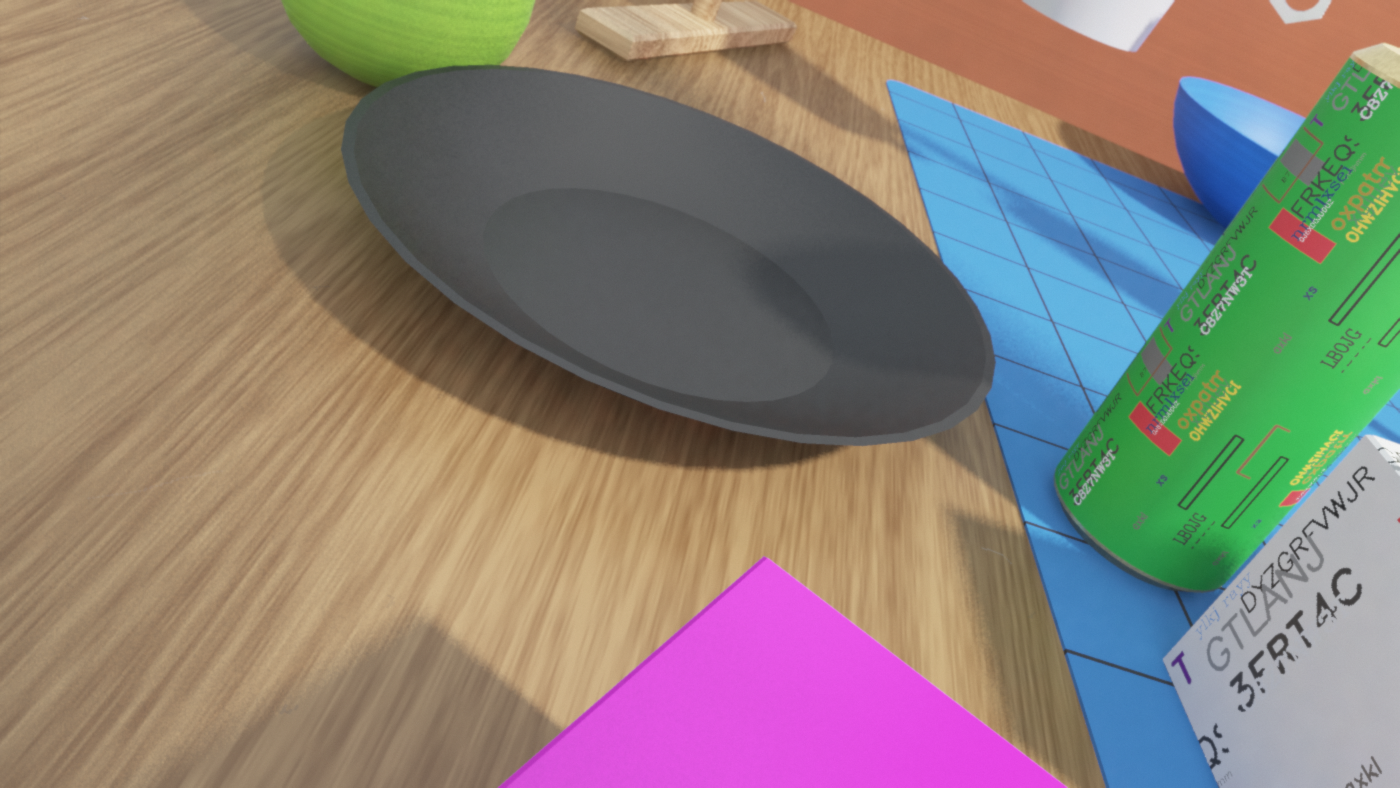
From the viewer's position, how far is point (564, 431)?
24.6 centimetres

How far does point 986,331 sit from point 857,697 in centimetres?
20.2

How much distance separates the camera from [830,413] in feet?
0.903

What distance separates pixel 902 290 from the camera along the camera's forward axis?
1.110 feet

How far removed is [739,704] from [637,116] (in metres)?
0.276

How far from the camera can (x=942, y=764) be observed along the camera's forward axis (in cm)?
12.8

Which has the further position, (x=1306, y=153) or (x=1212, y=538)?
(x=1212, y=538)

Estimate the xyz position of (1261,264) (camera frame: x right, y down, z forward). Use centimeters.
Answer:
(12.8, -3.0, 24.5)

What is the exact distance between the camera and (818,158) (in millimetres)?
461

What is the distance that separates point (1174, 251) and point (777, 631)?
479 mm

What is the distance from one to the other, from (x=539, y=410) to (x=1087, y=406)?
198mm

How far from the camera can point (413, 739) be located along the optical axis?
6.67 inches

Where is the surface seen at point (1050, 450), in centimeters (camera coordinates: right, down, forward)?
(10.5, 1.7, 32.3)

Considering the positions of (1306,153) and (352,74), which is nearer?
(1306,153)

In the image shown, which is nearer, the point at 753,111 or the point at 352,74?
the point at 352,74

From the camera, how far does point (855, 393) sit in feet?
0.956

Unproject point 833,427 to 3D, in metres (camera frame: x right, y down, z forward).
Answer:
(0.032, 0.008, 0.255)

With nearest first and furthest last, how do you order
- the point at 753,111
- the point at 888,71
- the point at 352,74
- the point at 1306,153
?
1. the point at 1306,153
2. the point at 352,74
3. the point at 753,111
4. the point at 888,71

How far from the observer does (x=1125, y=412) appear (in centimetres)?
27.6

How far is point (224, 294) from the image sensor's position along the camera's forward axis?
0.790 feet

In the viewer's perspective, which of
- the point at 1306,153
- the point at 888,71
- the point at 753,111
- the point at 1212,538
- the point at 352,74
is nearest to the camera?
the point at 1306,153

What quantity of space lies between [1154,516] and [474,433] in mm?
169

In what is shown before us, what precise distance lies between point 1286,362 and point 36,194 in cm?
28.7
